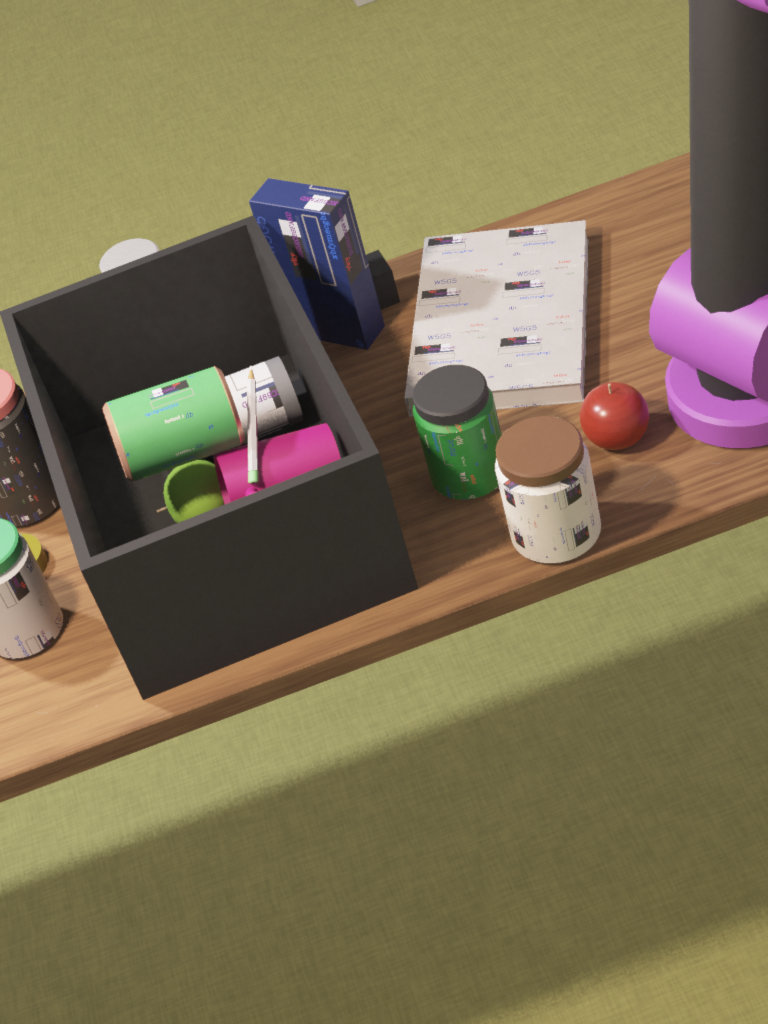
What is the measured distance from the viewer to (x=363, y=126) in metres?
3.446

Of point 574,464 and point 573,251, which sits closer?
point 574,464

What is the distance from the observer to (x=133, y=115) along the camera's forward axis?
3641mm

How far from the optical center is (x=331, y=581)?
1.575 metres

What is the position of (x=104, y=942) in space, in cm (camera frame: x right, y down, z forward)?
(-35.1, 54.0, 229.5)

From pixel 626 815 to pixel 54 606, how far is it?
90.4cm

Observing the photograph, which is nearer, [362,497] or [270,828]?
[362,497]

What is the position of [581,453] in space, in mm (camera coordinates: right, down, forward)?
(166, -49, 1542)

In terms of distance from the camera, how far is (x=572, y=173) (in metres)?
3.209

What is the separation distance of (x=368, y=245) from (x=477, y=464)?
5.253 feet

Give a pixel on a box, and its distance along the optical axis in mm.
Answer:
(321, 258), 1789 mm

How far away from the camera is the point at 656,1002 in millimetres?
2084

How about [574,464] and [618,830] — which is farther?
[618,830]

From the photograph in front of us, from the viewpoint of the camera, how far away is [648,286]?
1.838 metres

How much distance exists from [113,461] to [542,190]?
1.566 metres

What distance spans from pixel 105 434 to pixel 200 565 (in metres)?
0.378

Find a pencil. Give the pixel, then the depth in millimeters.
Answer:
(252,429), 1624 millimeters

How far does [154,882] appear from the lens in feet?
7.686

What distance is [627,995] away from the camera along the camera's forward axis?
82.59 inches
